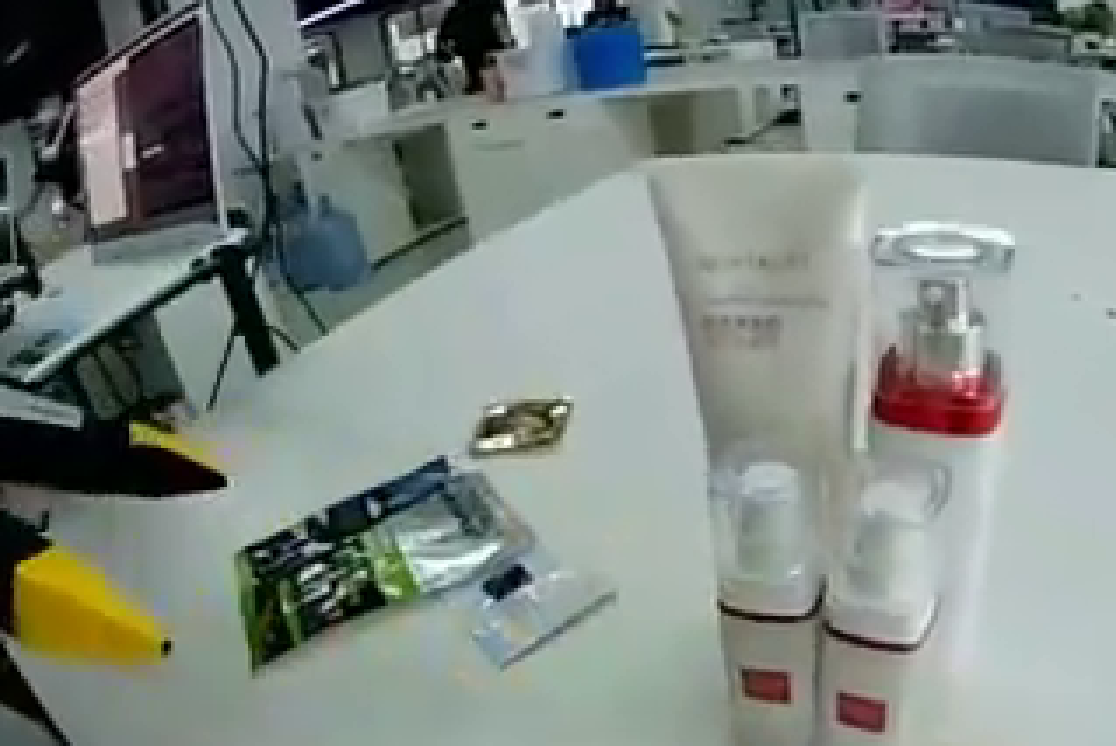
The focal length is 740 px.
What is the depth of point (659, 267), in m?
0.693
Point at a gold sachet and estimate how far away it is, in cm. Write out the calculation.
Pixel: (519, 425)
Edges: (475, 430), (569, 422)
Span in pixels = sqrt((569 - 475)^2 + (430 - 422)^2) = 94 px
Actual span: about 6.4 cm
Distance from the camera = focal length * actual span / span in pixels = 740 * 6.4 / 94 = 50.4 cm
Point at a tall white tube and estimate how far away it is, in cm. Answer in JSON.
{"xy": [753, 334], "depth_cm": 20.5}
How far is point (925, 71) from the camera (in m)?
1.092
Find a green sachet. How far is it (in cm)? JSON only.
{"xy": [358, 555], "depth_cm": 37.5}
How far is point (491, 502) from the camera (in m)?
0.402
